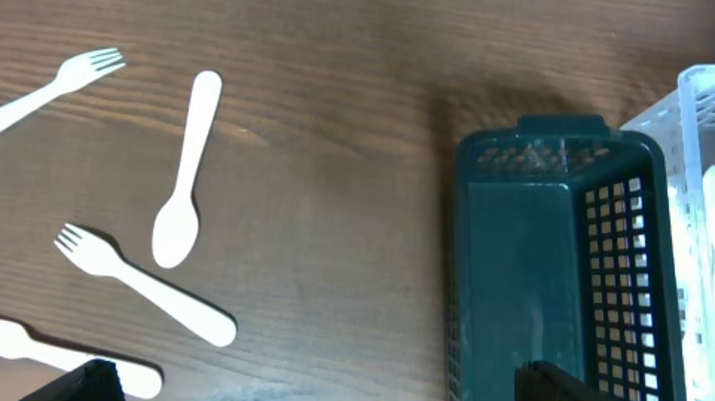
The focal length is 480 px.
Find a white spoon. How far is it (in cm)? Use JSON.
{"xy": [177, 220], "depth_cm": 37.8}
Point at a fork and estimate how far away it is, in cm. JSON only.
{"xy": [94, 64], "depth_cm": 39.7}
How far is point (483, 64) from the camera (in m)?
0.397
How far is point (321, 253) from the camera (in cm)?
37.5
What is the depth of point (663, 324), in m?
0.284
